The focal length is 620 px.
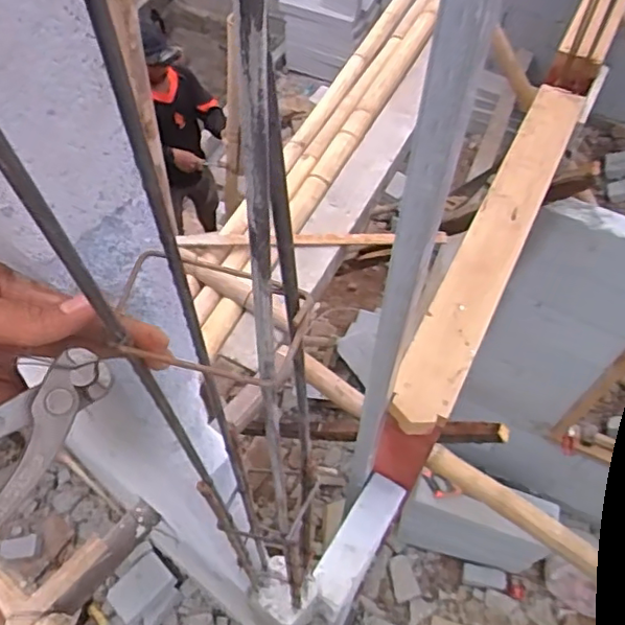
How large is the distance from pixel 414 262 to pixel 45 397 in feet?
1.480

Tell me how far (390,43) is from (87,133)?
183.7 centimetres

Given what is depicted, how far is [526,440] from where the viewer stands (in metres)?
2.501

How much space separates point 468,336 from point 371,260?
101.1 centimetres

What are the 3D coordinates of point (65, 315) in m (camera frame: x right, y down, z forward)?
(-0.118, 0.001, 0.295)

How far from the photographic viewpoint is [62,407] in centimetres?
29.2

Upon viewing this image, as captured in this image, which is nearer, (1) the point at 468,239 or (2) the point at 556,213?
(1) the point at 468,239

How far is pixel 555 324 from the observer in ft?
6.328

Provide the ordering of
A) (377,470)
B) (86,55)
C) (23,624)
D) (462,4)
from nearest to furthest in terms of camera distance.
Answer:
1. (86,55)
2. (462,4)
3. (23,624)
4. (377,470)

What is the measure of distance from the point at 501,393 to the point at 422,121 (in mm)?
1916

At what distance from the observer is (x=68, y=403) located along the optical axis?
0.293m

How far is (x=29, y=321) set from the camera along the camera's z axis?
0.285 metres

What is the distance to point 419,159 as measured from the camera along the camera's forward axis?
0.545m

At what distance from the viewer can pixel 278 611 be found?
1.089 meters

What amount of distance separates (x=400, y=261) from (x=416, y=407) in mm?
363

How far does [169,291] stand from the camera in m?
0.398

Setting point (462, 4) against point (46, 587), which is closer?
point (462, 4)

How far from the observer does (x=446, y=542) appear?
2.635 metres

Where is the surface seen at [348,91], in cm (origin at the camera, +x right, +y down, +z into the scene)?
(10.6, -64.8, 181.2)

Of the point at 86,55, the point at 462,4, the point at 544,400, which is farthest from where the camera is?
the point at 544,400

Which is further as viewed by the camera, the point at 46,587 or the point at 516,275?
the point at 516,275

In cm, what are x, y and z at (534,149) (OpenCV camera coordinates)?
(45.5, -33.3, 126.7)
